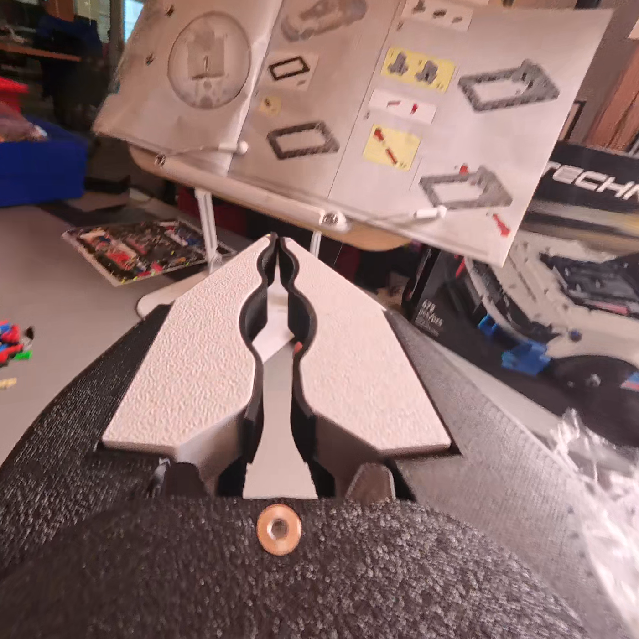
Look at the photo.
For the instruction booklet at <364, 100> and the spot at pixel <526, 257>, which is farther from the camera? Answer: The spot at pixel <526, 257>.
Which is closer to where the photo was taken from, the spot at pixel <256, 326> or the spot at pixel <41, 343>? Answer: The spot at pixel <256, 326>.
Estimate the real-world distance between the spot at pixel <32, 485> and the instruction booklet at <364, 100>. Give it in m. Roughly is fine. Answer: 0.33 m.
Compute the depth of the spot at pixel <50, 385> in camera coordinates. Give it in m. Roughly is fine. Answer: 0.30 m.
